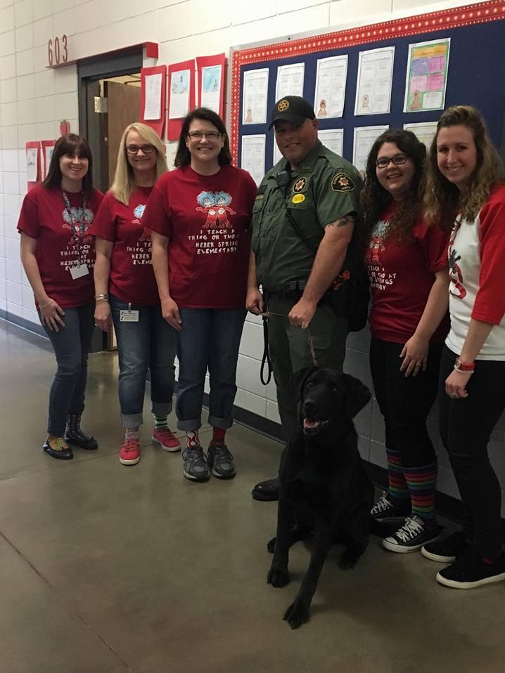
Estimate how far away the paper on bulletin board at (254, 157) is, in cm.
312.1
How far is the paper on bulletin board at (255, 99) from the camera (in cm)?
305.3
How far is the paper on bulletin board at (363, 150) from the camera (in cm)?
260.4
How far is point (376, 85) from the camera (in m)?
2.527
